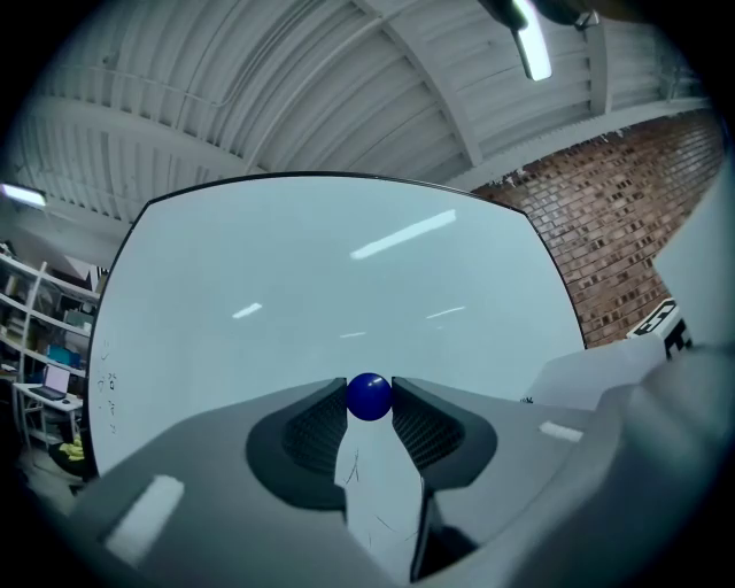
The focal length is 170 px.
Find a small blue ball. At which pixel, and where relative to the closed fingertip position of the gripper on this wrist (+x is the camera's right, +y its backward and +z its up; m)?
[370,396], offset (-0.006, 0.011, -0.012)

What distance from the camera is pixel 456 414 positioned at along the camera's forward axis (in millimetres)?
57

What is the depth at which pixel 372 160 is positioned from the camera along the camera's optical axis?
1409 mm

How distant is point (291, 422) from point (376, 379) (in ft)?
0.200

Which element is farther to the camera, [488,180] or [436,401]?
[488,180]

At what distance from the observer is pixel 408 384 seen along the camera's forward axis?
97 millimetres

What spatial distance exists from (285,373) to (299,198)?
339mm

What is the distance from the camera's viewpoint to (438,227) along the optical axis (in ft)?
1.136

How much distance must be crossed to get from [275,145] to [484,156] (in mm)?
1976

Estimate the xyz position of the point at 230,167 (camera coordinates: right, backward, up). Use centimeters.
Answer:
(-137.7, -124.2, 125.8)

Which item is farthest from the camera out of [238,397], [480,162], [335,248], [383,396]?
[480,162]

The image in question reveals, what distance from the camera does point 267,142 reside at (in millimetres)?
1144

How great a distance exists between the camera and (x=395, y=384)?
0.329ft

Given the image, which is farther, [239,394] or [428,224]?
[428,224]

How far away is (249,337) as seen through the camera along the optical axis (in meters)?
0.218

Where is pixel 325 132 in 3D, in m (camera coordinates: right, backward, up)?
(-0.360, -1.163, 1.378)

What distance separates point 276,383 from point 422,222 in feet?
1.281

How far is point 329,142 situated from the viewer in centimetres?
125.4
